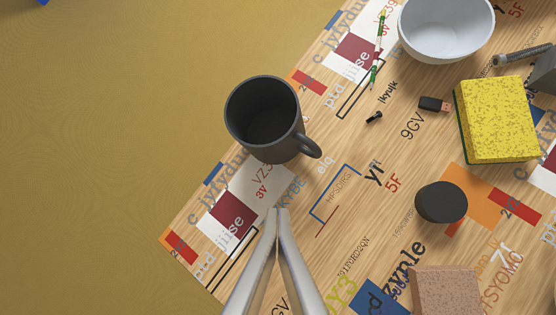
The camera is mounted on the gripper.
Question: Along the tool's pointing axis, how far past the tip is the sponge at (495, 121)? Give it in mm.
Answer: 202 millimeters.

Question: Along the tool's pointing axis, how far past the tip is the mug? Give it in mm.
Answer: 271 millimeters.

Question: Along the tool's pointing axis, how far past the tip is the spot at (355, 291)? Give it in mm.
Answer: 108 millimeters.

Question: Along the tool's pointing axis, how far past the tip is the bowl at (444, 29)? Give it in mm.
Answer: 322 millimeters.

